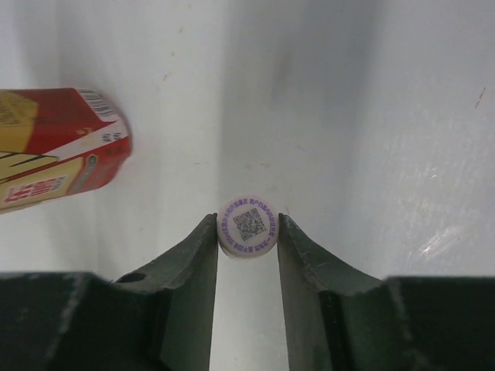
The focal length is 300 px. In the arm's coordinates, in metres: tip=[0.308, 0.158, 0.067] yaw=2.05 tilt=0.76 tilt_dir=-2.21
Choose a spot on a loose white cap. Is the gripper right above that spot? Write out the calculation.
Loose white cap: at (247, 226)
Going straight down, the gripper lands at: (248, 221)
Gap right in the image ≈ 0.008 m
Gap up in the image ≈ 0.004 m
Image right, in the arm's axes = (cos(yaw), sin(yaw)) = (cos(2.05), sin(2.05)) = (-0.461, 0.887)
Image up, in the arm's axes = (-sin(yaw), cos(yaw)) = (-0.887, -0.461)
Move = gap right × image right + gap up × image up = 0.008 × (-0.461, 0.887) + 0.004 × (-0.887, -0.461) = (-0.007, 0.005) m
Goal = tip + move = (0.308, 0.158) + (-0.007, 0.005) = (0.301, 0.163) m
Distance to move = √((-0.007)² + 0.005²) = 0.009 m
Lined up (within 0.02 m)? 0.009 < 0.02, so yes
